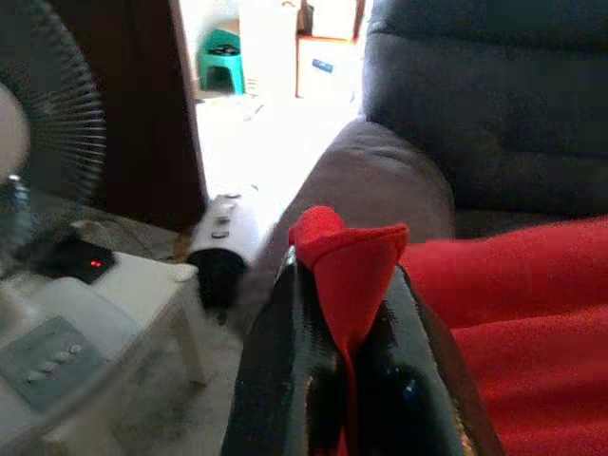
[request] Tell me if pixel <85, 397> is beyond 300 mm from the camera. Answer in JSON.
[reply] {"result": true}
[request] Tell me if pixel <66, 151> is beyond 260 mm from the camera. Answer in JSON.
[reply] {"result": true}
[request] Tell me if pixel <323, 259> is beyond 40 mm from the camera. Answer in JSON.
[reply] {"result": true}
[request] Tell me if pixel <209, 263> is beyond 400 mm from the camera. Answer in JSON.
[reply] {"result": true}
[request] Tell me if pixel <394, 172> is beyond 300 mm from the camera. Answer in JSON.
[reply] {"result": true}
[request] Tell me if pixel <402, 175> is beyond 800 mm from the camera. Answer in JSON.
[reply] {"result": false}
